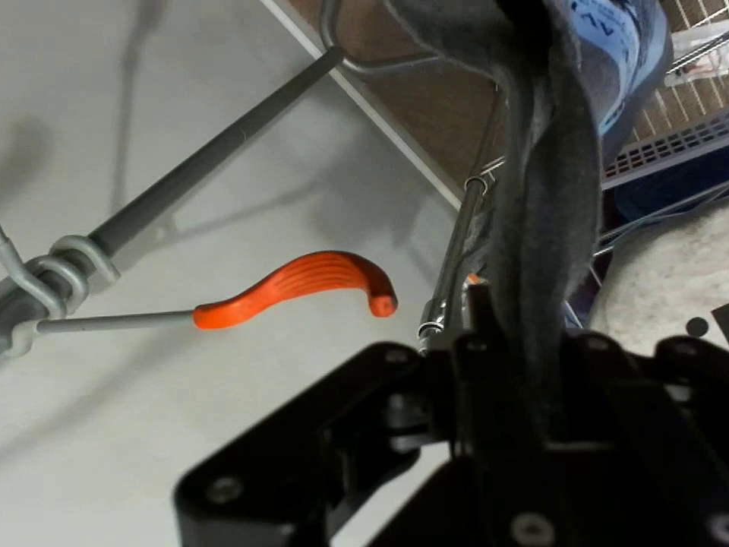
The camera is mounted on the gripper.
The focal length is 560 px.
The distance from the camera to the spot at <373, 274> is 11.3 in.
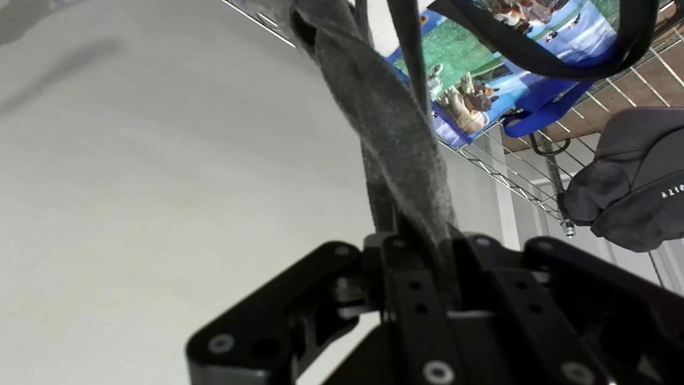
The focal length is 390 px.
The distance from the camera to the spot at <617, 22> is 18.6 in.
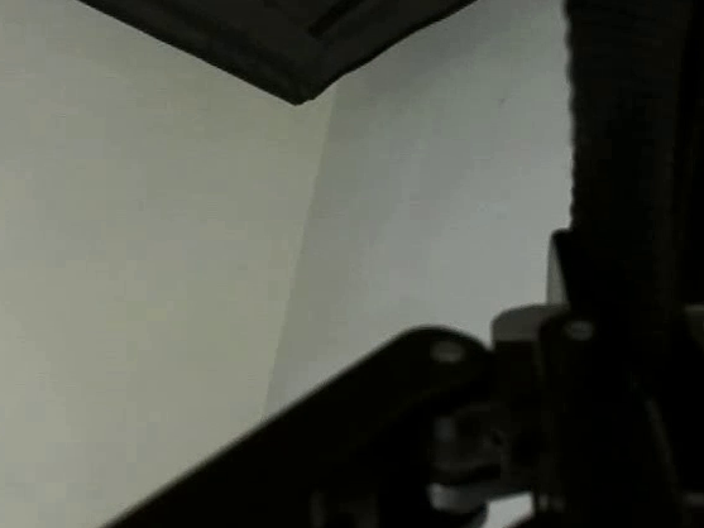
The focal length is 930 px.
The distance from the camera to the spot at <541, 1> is 39.0 in.
